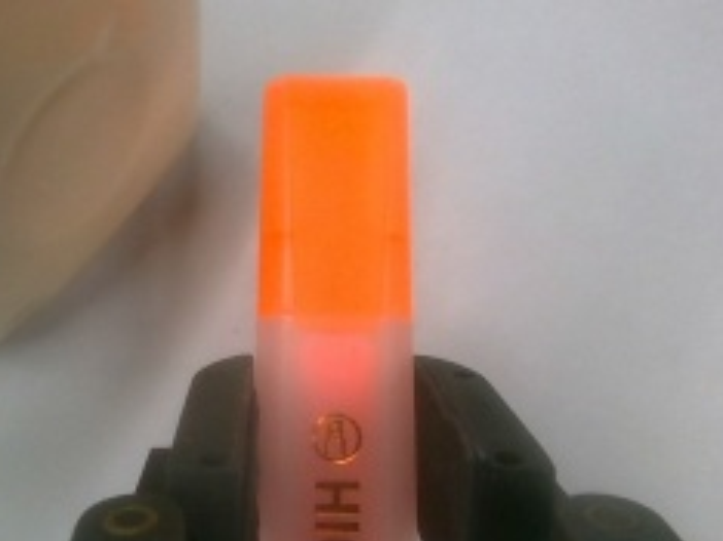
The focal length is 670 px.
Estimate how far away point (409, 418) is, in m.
0.08
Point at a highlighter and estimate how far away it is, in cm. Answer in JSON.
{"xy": [335, 384], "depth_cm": 8.1}
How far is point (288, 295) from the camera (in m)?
0.08
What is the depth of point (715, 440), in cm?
14.0
